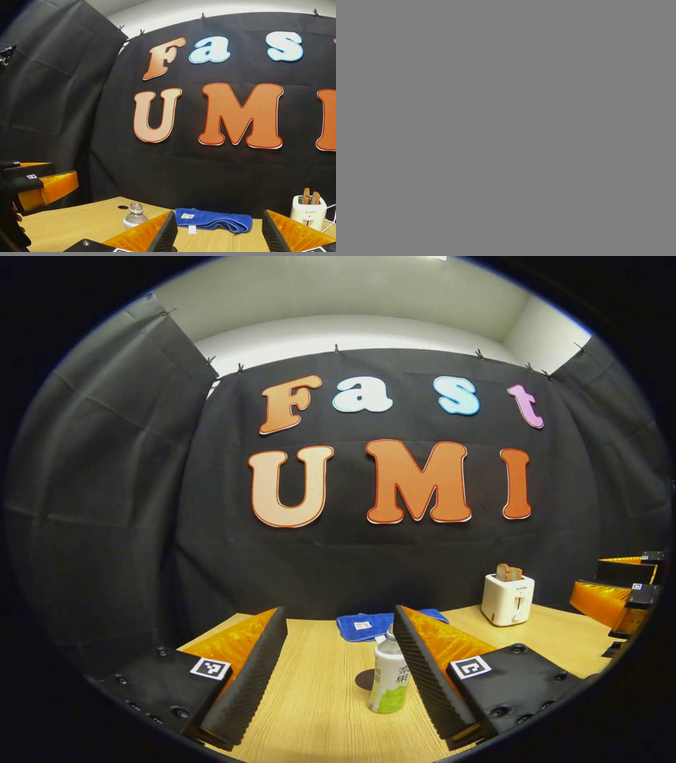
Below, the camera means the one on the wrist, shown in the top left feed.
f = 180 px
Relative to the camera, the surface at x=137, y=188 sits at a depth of thirty-six inches.
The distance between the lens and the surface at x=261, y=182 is twenty-four inches.
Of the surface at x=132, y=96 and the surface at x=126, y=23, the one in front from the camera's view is the surface at x=132, y=96.
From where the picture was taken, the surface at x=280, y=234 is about three inches away.
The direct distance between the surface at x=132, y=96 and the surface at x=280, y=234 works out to forty-three inches.
